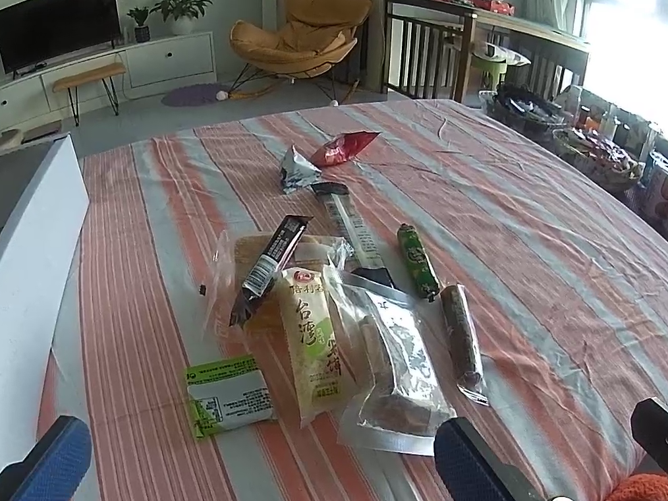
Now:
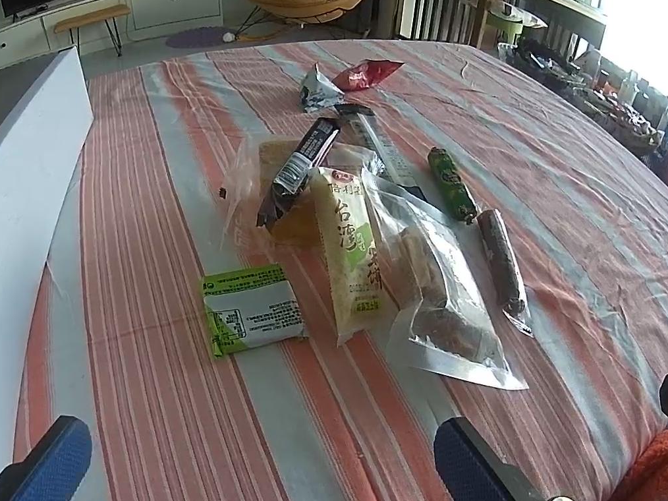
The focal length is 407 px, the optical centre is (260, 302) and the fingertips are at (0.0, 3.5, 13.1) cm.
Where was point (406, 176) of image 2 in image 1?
[375, 258]
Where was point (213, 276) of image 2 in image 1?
[195, 367]
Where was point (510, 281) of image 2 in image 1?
[466, 356]
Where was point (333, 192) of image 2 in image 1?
[294, 294]
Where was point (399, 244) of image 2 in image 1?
[358, 333]
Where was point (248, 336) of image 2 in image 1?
[225, 420]
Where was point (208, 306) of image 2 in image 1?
[191, 394]
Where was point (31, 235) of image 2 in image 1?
[37, 323]
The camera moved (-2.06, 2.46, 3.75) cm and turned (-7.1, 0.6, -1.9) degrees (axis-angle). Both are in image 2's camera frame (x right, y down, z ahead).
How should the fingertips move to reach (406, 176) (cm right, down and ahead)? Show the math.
Match in image 1: (375, 258)
Lens distortion: too large to triangulate
Estimated depth ≈ 31.6 cm
Right of the camera ≈ 12.3 cm
Down from the camera ≈ -10.6 cm
Offset = (right, down, depth) - fingertips = (12.3, -10.6, 31.6) - (0.0, 3.5, 13.1) = (12.3, -14.1, 18.5) cm
If I closed now, would that point be between the fingertips? no
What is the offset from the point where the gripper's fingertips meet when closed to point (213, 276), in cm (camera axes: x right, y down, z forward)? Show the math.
Match in image 1: (195, 367)
Lens distortion: small
With the camera's turn undone = (195, 367) rotated by (7.1, -0.6, 1.9) degrees = (190, 314)
Parallax in y = 314 - 276 = 38 px
Pixels from centre = 314 - 302 = 12 px
Depth = (focal length · move down - pixels from centre · move ahead) / parallax = (407 · 2.46 - 12 · 3.75) / 38 = (1001.22 - 45) / 38 = 956.22 / 38 = 25.2 cm
Right of the camera = (x - centre x) · depth / focal length = (213 - 260) · 25.2 / 407 = -2.9 cm
Down from the camera = (y - centre y) · depth / focal length = (276 - 302) · 25.2 / 407 = -1.6 cm
Offset = (right, down, depth) - fingertips = (-2.9, -1.6, 25.2) - (0.0, 3.5, 13.1) = (-2.9, -5.1, 12.1) cm
If I closed now, would that point be between the fingertips? no
